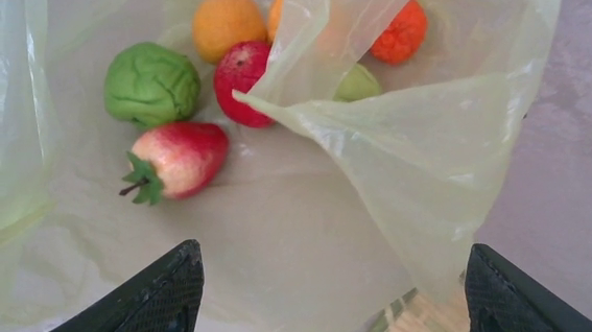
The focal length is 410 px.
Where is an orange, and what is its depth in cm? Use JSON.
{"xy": [228, 20], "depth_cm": 34.1}
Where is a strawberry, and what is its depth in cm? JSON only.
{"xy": [178, 158], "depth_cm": 28.8}
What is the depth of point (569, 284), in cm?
28.8
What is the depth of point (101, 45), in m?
0.416
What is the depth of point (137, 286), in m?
0.073
